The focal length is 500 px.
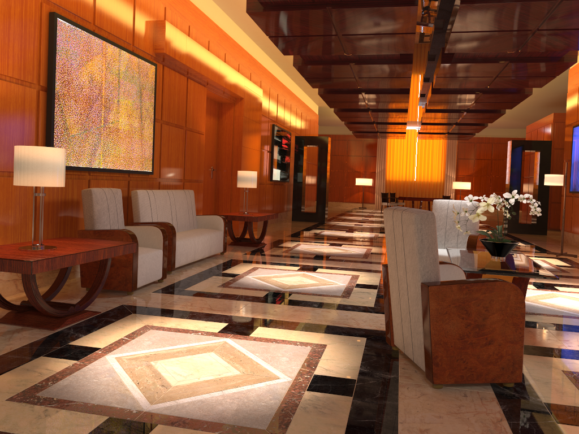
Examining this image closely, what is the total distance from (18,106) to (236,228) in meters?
5.96

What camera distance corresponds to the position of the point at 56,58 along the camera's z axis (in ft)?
15.4

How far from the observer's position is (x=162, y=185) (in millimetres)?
7004

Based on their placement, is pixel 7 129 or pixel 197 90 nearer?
pixel 7 129

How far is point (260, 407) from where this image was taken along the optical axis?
241cm

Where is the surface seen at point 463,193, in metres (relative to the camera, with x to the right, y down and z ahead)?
(8.55, -0.17, 24.65)

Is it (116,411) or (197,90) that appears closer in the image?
(116,411)

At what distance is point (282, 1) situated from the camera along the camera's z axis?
6.33 meters

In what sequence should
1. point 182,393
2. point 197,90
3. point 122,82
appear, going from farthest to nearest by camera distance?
point 197,90 → point 122,82 → point 182,393

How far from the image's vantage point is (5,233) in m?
4.25

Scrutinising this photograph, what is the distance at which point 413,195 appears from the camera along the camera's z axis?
2515 cm

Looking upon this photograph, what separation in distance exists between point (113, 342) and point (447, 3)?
24.6ft

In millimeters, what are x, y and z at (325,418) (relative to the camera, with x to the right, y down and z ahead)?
(166, 1026, 2319)

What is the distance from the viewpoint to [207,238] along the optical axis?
6.64m

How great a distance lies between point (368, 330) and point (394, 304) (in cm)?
68

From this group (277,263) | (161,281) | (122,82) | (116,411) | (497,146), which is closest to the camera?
(116,411)

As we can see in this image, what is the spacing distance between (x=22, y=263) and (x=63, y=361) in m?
0.69

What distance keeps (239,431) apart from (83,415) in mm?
716

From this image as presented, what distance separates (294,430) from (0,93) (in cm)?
361

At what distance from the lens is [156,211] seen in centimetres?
612

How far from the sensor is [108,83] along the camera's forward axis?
18.2 ft

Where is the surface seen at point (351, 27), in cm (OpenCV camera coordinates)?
(86, -235, 693)

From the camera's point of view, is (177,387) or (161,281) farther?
(161,281)
